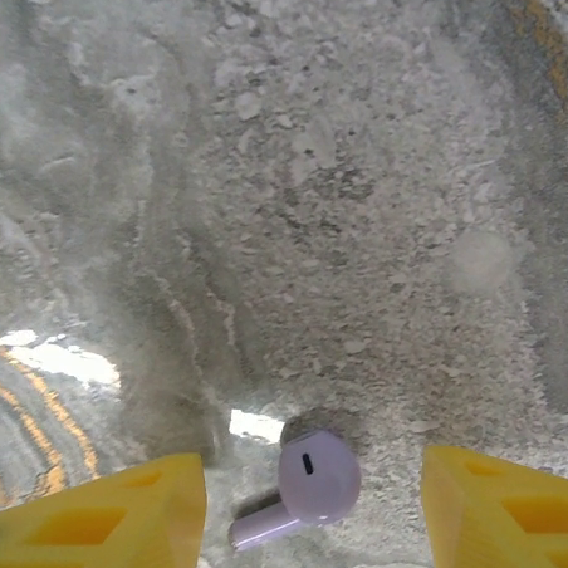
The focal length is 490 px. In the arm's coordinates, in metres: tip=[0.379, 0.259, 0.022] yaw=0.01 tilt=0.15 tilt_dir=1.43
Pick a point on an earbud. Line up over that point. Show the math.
Earbud: pixel (318, 470)
Going straight down, the gripper lands at: (312, 464)
Error right in the picture: about 0.001 m
Error up in the picture: about -0.001 m
Picture right, in the arm's axes = (cos(yaw), sin(yaw)) = (cos(0.01), sin(0.01)) = (1.000, 0.010)
Picture up, in the arm's axes = (-sin(yaw), cos(yaw)) = (-0.010, 1.000)
Move = error right * picture right + error up * picture up = 0.001 * (1.000, 0.010) + (-0.001) * (-0.010, 1.000) = (0.001, -0.001) m
Target = tip + move = (0.379, 0.259) + (0.001, -0.001) = (0.380, 0.258) m
Distance to move = sqrt(0.001^2 + (-0.001)^2) = 0.001 m
Already lined up (within 0.02 m)? 0.001 < 0.02, so yes
